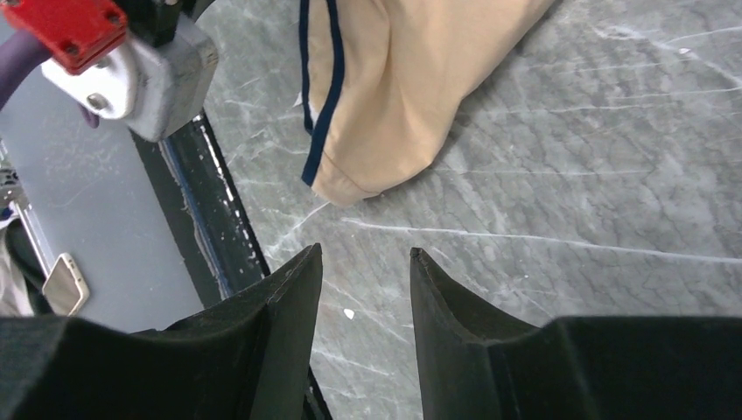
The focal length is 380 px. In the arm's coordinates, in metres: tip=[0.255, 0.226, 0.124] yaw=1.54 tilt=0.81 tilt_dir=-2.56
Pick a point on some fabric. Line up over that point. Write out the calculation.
Fabric: pixel (400, 56)
Going straight down, the gripper lands at: (461, 202)
Gap right in the picture ≈ -0.036 m
Gap up in the picture ≈ 0.088 m
Picture right, in the arm's axes = (cos(yaw), sin(yaw)) = (cos(1.54), sin(1.54)) = (0.031, 1.000)
Picture up, in the arm's axes = (-sin(yaw), cos(yaw)) = (-1.000, 0.031)
Move = gap right × picture right + gap up × picture up = -0.036 × (0.031, 1.000) + 0.088 × (-1.000, 0.031) = (-0.089, -0.033) m
Target = tip + move = (0.255, 0.226) + (-0.089, -0.033) = (0.166, 0.193) m
Length of the move = √((-0.089)² + (-0.033)²) = 0.095 m
Lined up already (within 0.02 m)? 0.095 ≥ 0.02, so no
